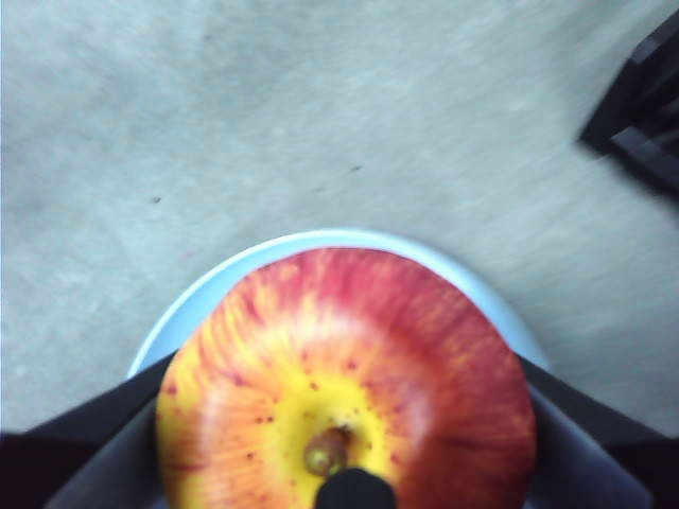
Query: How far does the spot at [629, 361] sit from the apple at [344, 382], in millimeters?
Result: 207
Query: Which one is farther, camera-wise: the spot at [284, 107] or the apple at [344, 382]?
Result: spot at [284, 107]
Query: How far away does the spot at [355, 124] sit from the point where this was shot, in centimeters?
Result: 29.2
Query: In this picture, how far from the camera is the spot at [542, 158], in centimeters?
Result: 27.4
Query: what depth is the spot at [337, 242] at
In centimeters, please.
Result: 25.4
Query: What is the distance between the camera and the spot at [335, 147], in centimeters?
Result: 28.8
